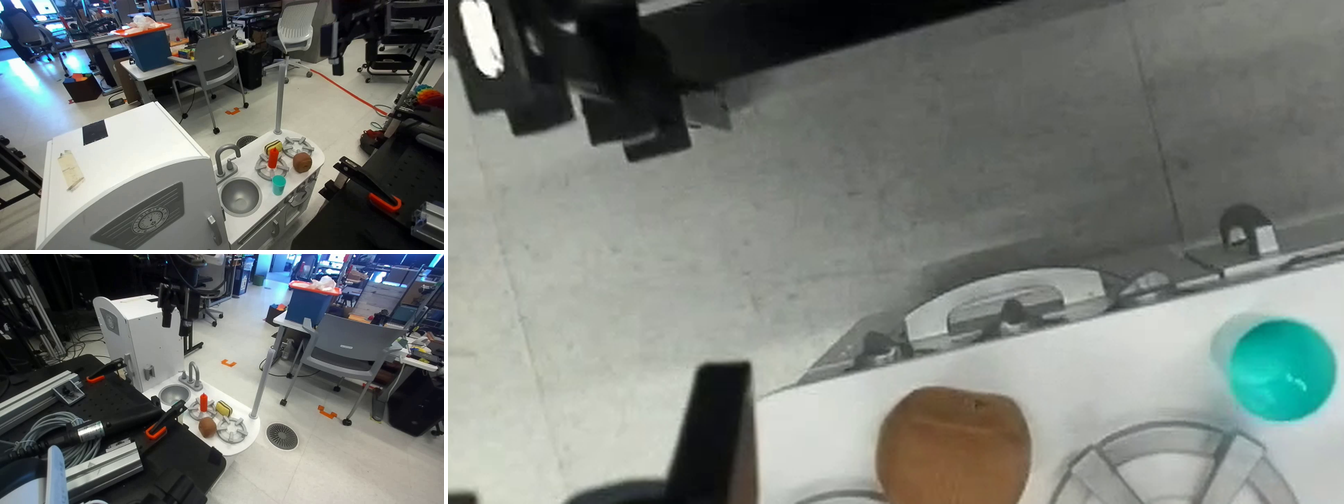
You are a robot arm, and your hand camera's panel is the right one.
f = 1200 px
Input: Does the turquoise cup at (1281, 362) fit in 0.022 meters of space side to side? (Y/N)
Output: N
